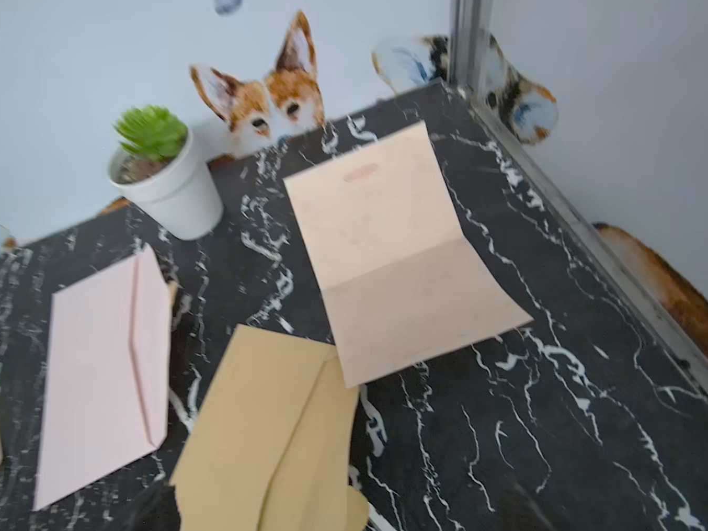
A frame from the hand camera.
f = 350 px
The approach depth from the fingertips to the tan kraft-paper envelope at pixel x=413, y=295 is about 210 millimeters.
Laterally, the tan kraft-paper envelope at pixel x=413, y=295 lies away from the gripper tips by 63 millimeters right.
